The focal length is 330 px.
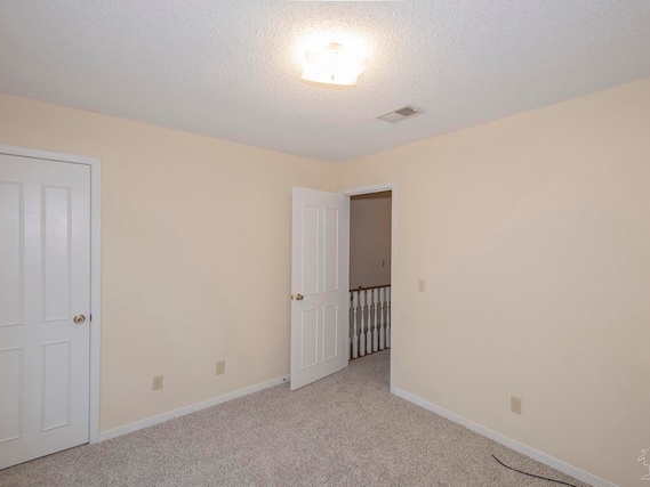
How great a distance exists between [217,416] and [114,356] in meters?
0.96

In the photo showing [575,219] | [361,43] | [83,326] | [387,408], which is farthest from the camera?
[387,408]

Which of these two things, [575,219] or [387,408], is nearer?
[575,219]

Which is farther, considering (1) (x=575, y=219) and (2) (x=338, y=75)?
(1) (x=575, y=219)

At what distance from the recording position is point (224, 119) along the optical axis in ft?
8.29

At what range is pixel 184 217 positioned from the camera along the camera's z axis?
9.41 feet

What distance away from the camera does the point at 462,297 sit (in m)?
2.66

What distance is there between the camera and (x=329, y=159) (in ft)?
12.2

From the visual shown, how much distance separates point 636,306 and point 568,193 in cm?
76

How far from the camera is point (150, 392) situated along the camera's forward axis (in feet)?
8.91

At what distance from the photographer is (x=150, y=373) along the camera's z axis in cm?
271

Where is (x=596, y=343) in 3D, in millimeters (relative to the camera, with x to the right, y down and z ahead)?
(1668, 616, 1943)

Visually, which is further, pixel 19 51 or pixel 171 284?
pixel 171 284

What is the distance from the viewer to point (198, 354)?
2.96m

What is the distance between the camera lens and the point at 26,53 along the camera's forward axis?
1693 mm

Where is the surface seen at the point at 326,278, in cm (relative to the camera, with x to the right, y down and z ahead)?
(2, 39, 362)

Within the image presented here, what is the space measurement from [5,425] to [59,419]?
0.27m

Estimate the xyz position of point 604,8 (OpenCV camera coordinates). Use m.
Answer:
(1.09, -0.92, 1.24)

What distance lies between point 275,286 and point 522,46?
2807 mm

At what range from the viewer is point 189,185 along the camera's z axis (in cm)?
289

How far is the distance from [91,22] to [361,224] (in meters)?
4.46

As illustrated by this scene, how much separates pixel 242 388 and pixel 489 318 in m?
2.34

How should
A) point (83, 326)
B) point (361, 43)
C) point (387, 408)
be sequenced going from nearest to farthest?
point (361, 43) < point (83, 326) < point (387, 408)
